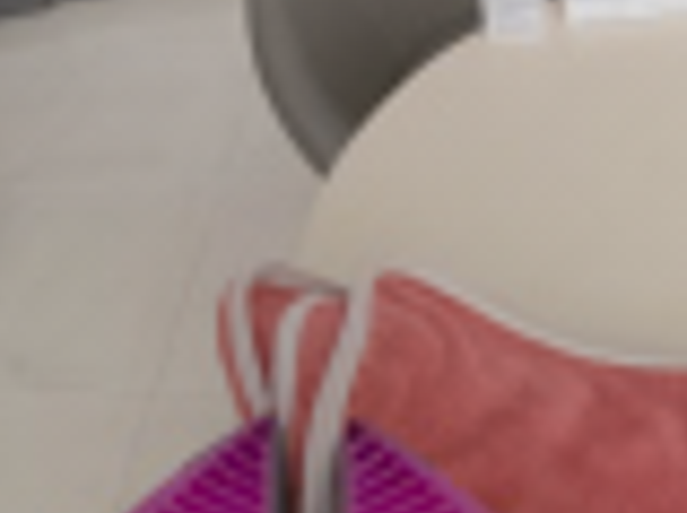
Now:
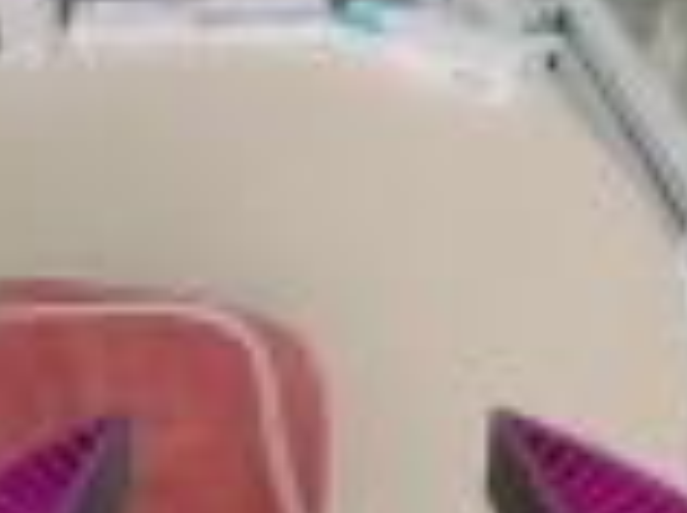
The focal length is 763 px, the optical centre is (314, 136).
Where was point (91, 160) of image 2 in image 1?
[650, 140]
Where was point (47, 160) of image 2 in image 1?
[598, 143]
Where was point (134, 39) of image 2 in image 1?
[636, 8]
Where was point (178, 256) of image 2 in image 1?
out of view
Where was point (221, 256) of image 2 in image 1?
out of view
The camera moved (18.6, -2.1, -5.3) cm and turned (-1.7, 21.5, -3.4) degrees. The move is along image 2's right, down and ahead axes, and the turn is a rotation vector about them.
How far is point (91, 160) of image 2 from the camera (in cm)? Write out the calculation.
In image 1: (650, 140)
Lens distortion: too large to triangulate
Depth: about 51.8 cm
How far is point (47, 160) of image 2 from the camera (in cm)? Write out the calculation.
In image 1: (598, 143)
Lens distortion: too large to triangulate
Depth: about 51.5 cm
